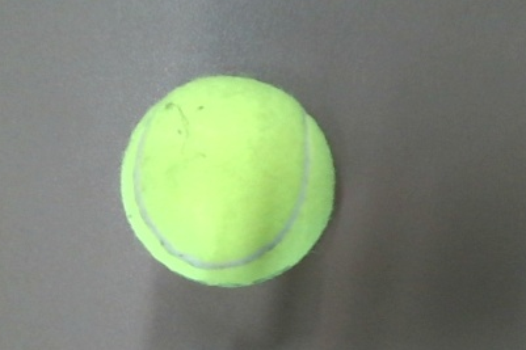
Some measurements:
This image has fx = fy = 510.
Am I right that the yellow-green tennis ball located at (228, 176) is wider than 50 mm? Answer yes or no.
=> yes
